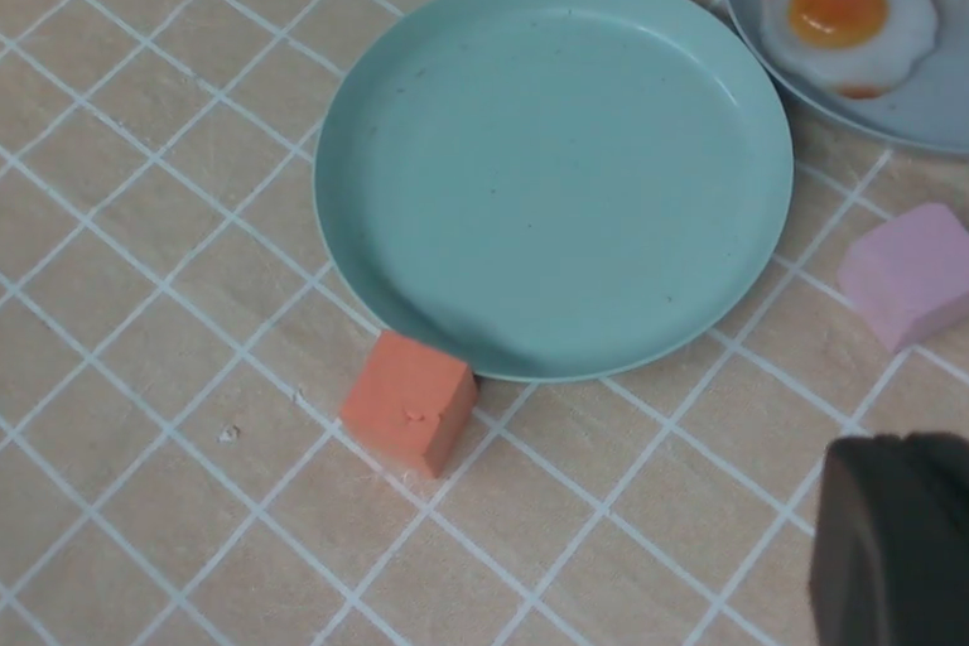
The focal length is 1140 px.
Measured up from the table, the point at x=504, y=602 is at 0.0 centimetres.
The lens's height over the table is 40.7 centimetres.
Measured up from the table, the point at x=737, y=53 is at 1.8 centimetres.
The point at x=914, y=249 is 3.4 centimetres above the table.
